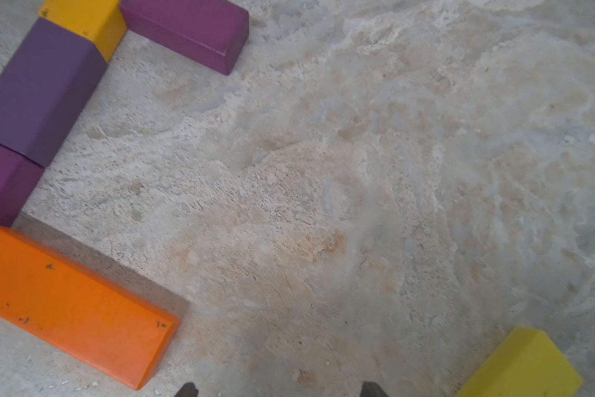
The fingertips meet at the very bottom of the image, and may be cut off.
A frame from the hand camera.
Comparing the orange block at (11,276) with the purple block at (33,103), the fingertips are nearer to the orange block.
Moving straight along its axis, the tool tip reaches the level of the magenta-purple block at (172,11) after 12 centimeters.
Depth aside, aligning with the magenta-purple block at (172,11) needs a move of 6 centimeters left and 12 centimeters up.
